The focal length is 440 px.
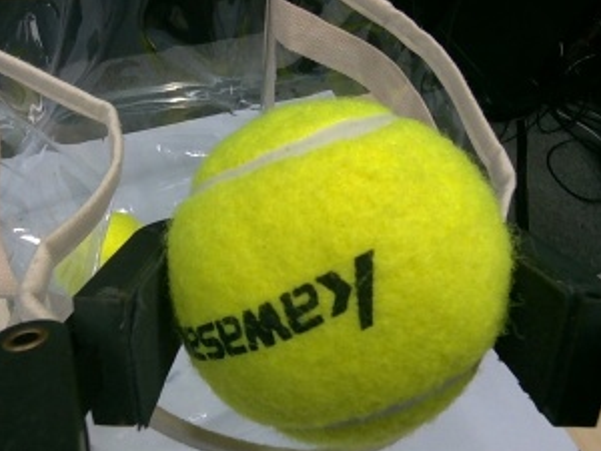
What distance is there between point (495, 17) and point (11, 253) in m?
1.410

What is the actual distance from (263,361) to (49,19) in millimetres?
243

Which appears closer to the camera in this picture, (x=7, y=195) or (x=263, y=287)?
(x=263, y=287)

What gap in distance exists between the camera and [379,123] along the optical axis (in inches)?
2.80

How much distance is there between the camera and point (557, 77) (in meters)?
1.497

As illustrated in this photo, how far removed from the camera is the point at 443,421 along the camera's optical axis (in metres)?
0.327

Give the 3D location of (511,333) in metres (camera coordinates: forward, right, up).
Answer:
(0.085, 0.041, -0.021)

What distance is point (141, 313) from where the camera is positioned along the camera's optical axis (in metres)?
0.071

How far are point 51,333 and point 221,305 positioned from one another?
0.083ft

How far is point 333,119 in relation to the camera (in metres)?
0.072

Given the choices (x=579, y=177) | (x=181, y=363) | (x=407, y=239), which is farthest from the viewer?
(x=579, y=177)

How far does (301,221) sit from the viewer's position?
0.064 m

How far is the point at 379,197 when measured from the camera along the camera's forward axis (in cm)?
6.4

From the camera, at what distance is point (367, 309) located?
0.212 ft

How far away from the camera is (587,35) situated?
4.819 feet

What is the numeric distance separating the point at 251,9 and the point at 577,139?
1659mm

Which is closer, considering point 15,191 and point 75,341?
point 75,341

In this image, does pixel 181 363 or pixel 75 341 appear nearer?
pixel 75 341

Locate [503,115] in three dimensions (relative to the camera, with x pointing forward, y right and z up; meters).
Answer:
(1.519, 0.707, 0.384)

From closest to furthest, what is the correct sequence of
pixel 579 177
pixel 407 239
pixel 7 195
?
pixel 407 239 → pixel 7 195 → pixel 579 177

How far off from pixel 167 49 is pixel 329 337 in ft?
0.998

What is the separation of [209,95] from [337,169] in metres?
0.309

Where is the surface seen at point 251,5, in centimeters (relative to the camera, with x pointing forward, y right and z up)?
(28.1, -3.2, 14.4)
